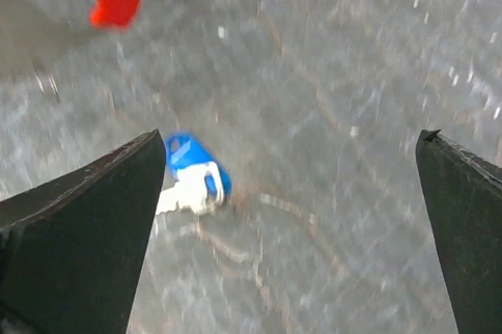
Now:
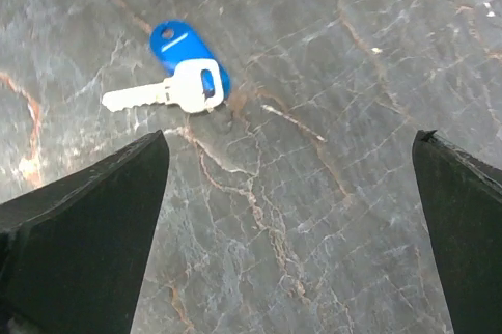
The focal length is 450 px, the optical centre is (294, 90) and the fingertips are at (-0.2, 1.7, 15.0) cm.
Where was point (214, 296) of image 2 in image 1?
out of view
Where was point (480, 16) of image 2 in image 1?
[445, 84]
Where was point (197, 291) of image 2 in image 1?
out of view
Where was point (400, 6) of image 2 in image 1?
[372, 87]
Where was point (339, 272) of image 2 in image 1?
out of view
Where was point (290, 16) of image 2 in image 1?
[276, 112]
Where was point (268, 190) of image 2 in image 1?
[271, 272]
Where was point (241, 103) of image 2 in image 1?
[241, 199]
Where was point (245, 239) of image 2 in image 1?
[256, 318]
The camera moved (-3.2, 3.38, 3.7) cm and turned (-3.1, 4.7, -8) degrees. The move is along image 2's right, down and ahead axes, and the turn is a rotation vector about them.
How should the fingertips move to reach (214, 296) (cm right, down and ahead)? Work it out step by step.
Same point in image 1: out of view, so can't triangulate
Depth ≈ 18.3 cm
Right of the camera = (x - centre x) * depth / focal length = (214 - 294) * 18.3 / 450 = -3.3 cm
Down from the camera = (y - centre y) * depth / focal length = (296 - 90) * 18.3 / 450 = 8.4 cm
Offset = (right, down, depth) - fingertips = (-3.3, 8.4, 18.3) - (-0.2, 1.7, 15.0) = (-3.1, 6.7, 3.3) cm
Is that point where the fingertips would close? no
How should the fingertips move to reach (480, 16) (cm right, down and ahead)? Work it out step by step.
Same point in image 1: (445, 84)
Lens distortion: small
Corrected for the turn = (445, 84) rotated by (3.1, -4.7, 8) degrees = (406, 78)
Shift in x = 406 - 480 = -74 px
Pixels from centre = 406 - 294 = 112 px
Depth = (focal length * move right - pixels from centre * move ahead) / shift = (450 * (-3.2) - 112 * 3.7) / (-74) = (-1440 - 414.4) / (-74) = -1854.4 / (-74) = 25.1 cm
Right of the camera = (x - centre x) * depth / focal length = (480 - 294) * 25.1 / 450 = 10.4 cm
Down from the camera = (y - centre y) * depth / focal length = (16 - 90) * 25.1 / 450 = -4.1 cm
Offset = (right, down, depth) - fingertips = (10.4, -4.1, 25.1) - (-0.2, 1.7, 15.0) = (10.6, -5.8, 10.1) cm
Is that point where the fingertips would close? no
